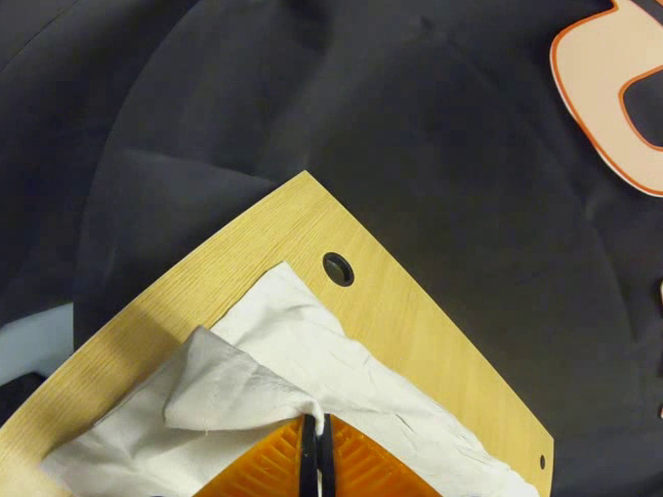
Q1. Give me the range from the camera to the black cloth wall near (380, 84).
A1. 394 mm.

Q2. Estimate the camera's range to the pale trousers near (319, 366).
A2. 321 mm.

Q3. Let me know the depth of the wooden table near (124, 362).
A3. 205 mm.

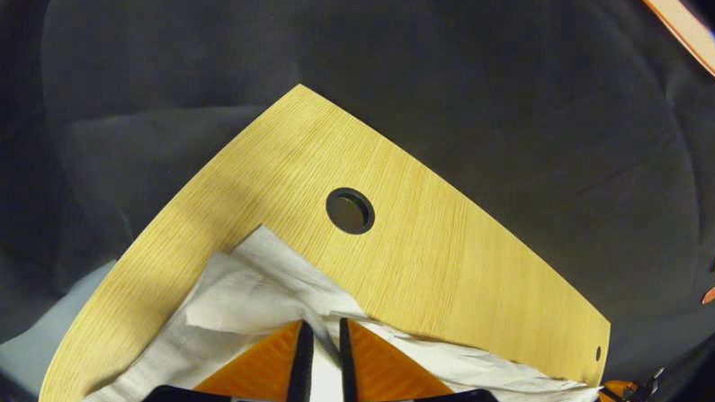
Q4. Give me the range from the camera to the spot at pixel (170, 153).
A4. 339 mm.

Q5. Estimate the camera's range to the light wooden table near (439, 256).
A5. 341 mm.

Q6. Let me know the depth of the spot at pixel (533, 112).
A6. 268 mm.

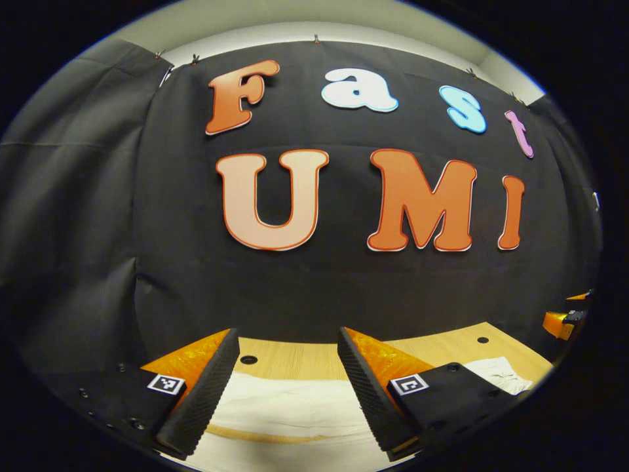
Q7. Give me the range from the camera to the wooden table near (289, 360).
A7. 552 mm.

Q8. Estimate the camera's range to the spot at pixel (244, 316).
A8. 661 mm.

Q9. Let me know the depth of the spot at pixel (139, 299).
A9. 501 mm.

